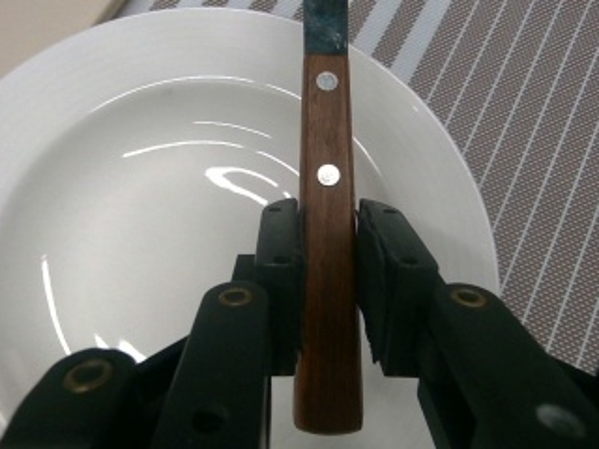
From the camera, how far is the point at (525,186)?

Approximately 0.185 m

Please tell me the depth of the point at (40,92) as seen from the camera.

Approximately 0.156 m

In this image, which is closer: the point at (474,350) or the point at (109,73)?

The point at (474,350)

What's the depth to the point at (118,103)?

Approximately 0.162 m

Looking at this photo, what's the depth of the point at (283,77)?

Approximately 0.162 m

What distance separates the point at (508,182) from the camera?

Approximately 0.186 m

